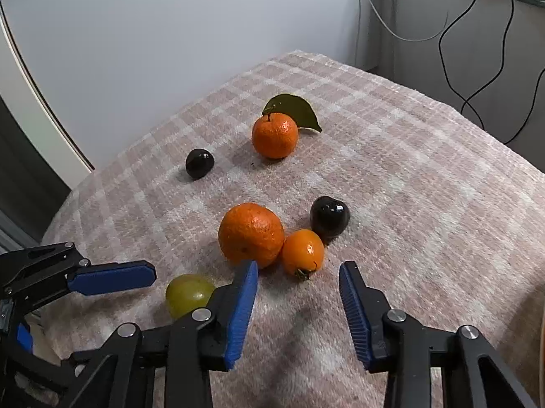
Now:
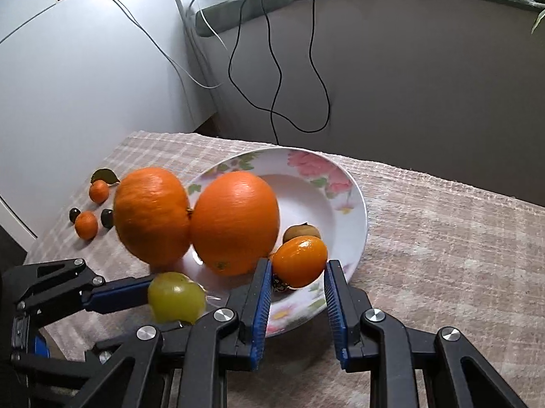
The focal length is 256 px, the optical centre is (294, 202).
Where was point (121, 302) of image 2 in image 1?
on the gripper
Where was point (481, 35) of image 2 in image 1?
out of view
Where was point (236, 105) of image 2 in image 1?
[414, 70]
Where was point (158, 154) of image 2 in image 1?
[394, 111]
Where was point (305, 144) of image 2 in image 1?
hidden
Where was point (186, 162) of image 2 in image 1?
[471, 159]
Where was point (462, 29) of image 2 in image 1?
out of view
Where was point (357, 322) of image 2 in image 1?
on the gripper
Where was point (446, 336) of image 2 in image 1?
on the gripper
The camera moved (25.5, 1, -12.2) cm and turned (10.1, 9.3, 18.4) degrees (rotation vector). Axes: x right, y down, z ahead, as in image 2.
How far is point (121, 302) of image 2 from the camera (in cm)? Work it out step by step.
In image 1: it moves with the camera, so can't triangulate
Depth by eye ≈ 11.6 cm
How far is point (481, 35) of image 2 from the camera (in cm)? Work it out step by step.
In image 1: out of view, so can't triangulate
Depth by eye ≈ 26.9 cm
